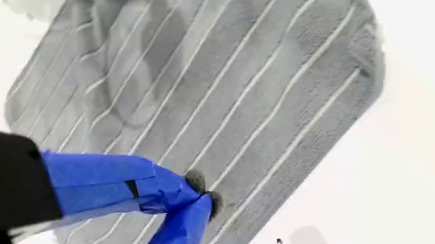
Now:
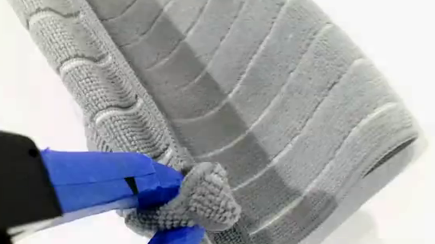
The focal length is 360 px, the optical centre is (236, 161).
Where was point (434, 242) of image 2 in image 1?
out of view
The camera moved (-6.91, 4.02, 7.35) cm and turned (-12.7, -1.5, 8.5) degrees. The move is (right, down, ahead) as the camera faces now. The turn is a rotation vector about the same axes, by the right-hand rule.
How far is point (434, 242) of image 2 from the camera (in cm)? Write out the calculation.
In image 1: out of view, so can't triangulate
Depth: about 17.6 cm
